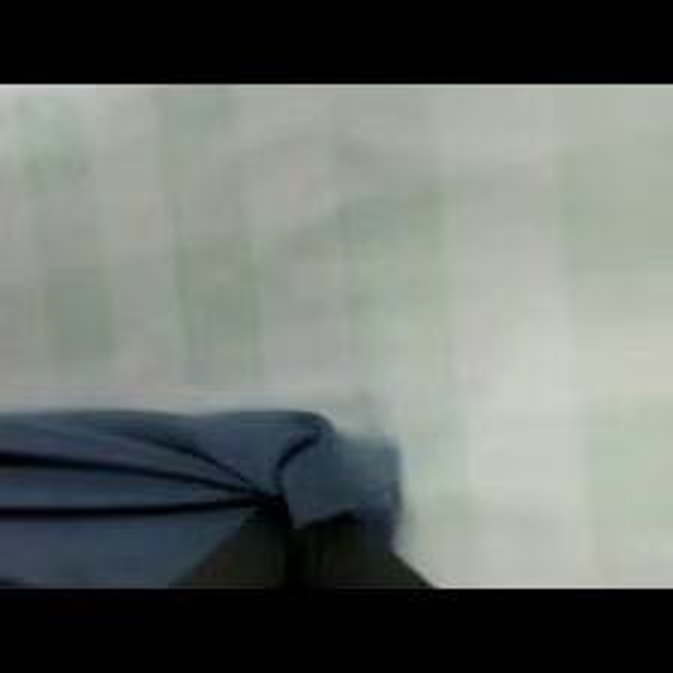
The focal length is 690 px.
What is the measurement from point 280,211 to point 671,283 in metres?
0.141

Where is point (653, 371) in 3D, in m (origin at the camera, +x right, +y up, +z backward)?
(0.115, 0.001, -0.219)

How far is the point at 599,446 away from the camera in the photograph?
0.227 metres

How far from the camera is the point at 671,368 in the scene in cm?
21.7

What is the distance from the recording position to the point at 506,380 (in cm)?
24.0

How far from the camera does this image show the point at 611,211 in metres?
0.222

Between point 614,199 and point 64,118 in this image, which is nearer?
point 614,199

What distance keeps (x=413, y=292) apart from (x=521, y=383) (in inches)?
1.97

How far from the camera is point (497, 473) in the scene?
0.243m

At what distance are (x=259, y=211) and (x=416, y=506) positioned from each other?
5.17 inches

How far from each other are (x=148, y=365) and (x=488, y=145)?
169mm

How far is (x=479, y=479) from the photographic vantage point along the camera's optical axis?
9.70 inches

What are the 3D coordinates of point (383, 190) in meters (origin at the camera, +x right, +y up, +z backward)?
(0.034, 0.068, -0.255)

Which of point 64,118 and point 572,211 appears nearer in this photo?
point 572,211

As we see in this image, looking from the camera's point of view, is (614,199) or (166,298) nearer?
(614,199)

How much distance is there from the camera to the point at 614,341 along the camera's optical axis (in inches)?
8.81

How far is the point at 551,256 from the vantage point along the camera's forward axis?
0.231 metres

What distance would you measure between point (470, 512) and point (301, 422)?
0.073m

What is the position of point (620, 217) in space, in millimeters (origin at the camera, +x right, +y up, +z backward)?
(105, 50, -221)

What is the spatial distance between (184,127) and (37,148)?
8.5cm

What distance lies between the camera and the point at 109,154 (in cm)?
31.0
